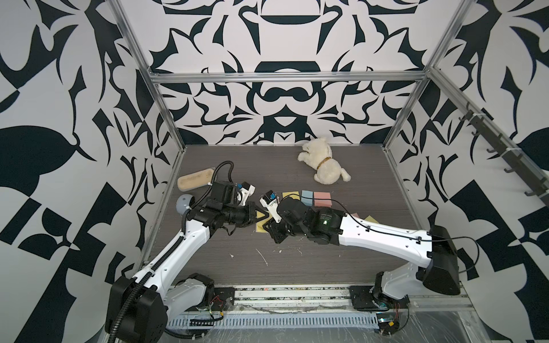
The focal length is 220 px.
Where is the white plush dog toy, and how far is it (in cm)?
(317, 153), 105.4 cm
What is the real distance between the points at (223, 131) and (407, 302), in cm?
108.6
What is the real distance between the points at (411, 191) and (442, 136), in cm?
32.9
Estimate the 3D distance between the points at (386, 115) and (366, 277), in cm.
78.7
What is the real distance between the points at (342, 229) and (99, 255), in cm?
74.8
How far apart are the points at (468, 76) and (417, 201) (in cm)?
55.0
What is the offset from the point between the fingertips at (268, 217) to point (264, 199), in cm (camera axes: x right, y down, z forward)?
-0.6, -8.0, -11.1
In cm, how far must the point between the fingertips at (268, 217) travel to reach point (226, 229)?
16.7
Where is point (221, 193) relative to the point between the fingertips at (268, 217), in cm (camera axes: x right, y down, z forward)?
-12.9, -10.1, -13.9
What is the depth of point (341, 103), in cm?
107.1
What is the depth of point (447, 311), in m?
0.732
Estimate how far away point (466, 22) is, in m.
0.760
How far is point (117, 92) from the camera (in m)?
0.770
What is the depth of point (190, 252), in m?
0.501
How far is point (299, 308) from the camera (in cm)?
74.3
